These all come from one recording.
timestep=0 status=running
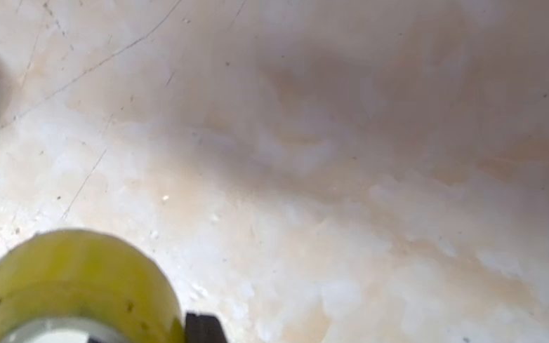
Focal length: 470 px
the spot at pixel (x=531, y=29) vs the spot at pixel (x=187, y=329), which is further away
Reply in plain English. Between the spot at pixel (x=187, y=329) and the spot at pixel (x=531, y=29), the one that lies farther from the camera is the spot at pixel (x=531, y=29).
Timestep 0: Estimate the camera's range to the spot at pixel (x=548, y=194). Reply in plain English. The depth of the spot at pixel (x=548, y=194) is 22.2 cm.
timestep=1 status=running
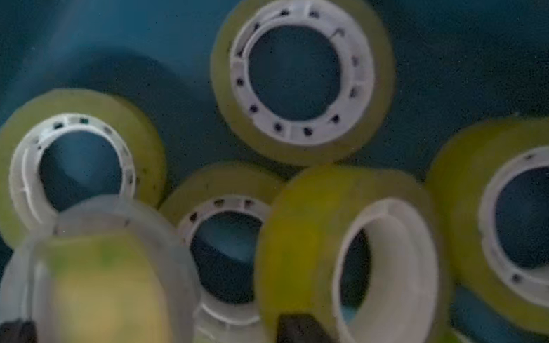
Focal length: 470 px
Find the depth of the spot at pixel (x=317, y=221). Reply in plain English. The distance from the camera to the spot at pixel (x=317, y=221) is 11.1 cm.
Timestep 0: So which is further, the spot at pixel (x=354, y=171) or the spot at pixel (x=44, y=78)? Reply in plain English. Checking the spot at pixel (x=354, y=171) against the spot at pixel (x=44, y=78), the farther from the camera turns out to be the spot at pixel (x=354, y=171).
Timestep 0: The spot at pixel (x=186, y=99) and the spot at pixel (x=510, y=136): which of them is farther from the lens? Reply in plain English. Ranking the spot at pixel (x=186, y=99) and the spot at pixel (x=510, y=136) by depth, the farther comes out as the spot at pixel (x=510, y=136).
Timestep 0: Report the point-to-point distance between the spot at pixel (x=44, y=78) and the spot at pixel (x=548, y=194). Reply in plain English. distance from the spot at pixel (x=44, y=78) to the spot at pixel (x=548, y=194) is roughly 20.3 cm
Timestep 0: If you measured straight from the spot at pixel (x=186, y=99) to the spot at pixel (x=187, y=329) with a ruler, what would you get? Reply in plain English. distance from the spot at pixel (x=186, y=99) to the spot at pixel (x=187, y=329) is roughly 11.0 cm
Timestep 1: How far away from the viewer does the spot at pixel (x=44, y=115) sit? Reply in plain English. The picture puts the spot at pixel (x=44, y=115) at a depth of 11.9 cm.
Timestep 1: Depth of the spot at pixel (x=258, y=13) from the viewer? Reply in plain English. The camera sees the spot at pixel (x=258, y=13) at a depth of 12.6 cm.
